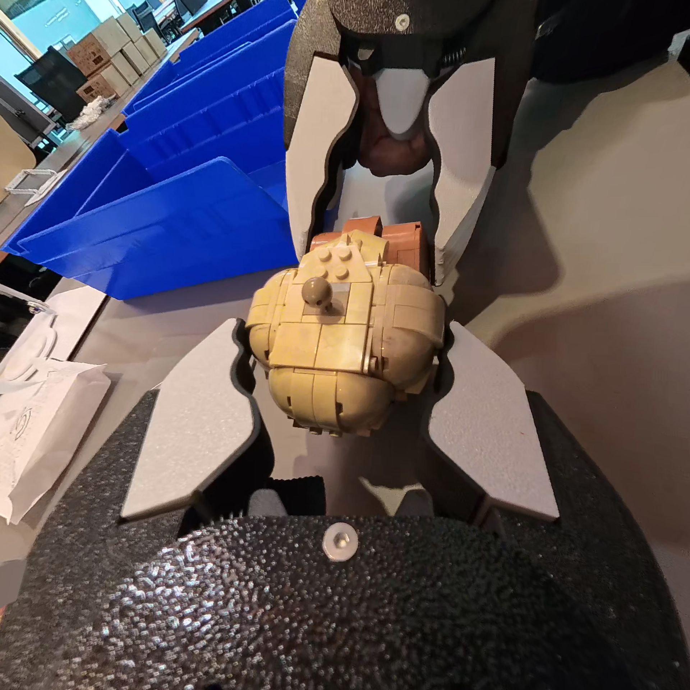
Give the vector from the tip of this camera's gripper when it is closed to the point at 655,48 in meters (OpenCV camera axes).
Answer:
(0.224, -0.201, 0.065)

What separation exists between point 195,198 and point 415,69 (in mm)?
152

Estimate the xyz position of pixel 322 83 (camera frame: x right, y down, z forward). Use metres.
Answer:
(-0.011, -0.123, 0.136)

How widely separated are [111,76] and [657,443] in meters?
3.014

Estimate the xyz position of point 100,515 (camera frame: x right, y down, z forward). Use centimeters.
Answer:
(-4.7, 3.3, 5.6)

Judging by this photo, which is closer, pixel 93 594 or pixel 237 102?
pixel 93 594

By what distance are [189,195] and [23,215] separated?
1.724m

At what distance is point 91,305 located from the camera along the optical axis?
1.235ft

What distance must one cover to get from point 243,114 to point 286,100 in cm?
25.0

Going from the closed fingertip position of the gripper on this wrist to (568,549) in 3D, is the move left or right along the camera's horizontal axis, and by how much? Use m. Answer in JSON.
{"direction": "right", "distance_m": 0.041}

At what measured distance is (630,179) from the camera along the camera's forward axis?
177 millimetres

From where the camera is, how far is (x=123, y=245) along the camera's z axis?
0.835 ft

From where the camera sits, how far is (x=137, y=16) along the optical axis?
13.270 feet

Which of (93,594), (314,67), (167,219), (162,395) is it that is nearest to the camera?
(93,594)

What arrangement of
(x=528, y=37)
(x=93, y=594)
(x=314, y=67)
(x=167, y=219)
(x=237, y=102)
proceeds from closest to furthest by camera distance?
1. (x=93, y=594)
2. (x=528, y=37)
3. (x=314, y=67)
4. (x=167, y=219)
5. (x=237, y=102)

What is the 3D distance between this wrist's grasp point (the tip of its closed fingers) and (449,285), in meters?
0.089

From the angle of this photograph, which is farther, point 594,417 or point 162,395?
point 594,417

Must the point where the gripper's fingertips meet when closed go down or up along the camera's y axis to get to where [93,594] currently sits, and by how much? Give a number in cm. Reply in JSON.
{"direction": "down", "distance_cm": 5.1}

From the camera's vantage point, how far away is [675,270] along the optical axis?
145mm

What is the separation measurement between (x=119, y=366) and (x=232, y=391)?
0.936 feet

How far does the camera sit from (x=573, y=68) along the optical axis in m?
0.224

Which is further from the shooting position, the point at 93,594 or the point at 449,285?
the point at 449,285

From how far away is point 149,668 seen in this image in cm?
3.7

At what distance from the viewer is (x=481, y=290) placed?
0.592ft

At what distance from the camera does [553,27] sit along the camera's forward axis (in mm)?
204

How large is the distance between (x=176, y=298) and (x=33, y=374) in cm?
20.9

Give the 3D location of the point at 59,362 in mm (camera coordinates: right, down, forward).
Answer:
(-304, 18, 308)
